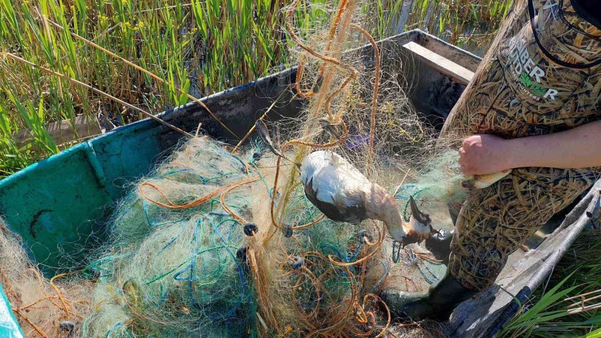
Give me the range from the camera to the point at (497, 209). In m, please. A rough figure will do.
1.38 m.
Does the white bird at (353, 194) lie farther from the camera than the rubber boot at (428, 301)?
Nope.
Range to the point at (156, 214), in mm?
1703 mm.
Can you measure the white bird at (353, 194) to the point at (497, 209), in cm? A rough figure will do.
40 cm.
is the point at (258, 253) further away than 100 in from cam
Nope.
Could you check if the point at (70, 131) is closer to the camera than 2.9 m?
Yep.
